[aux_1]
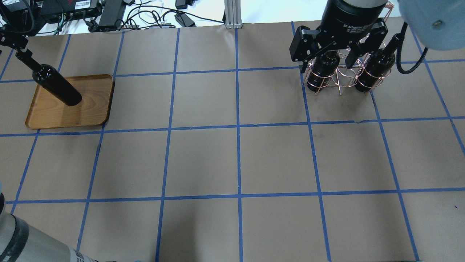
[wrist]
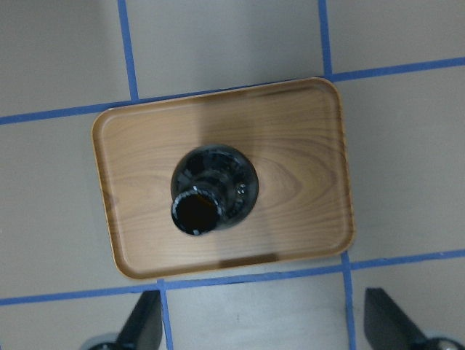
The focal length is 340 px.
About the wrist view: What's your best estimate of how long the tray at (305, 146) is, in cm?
31.6 centimetres
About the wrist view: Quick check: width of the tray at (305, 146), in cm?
22.4 centimetres
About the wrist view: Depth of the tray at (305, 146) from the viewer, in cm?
42.5 centimetres
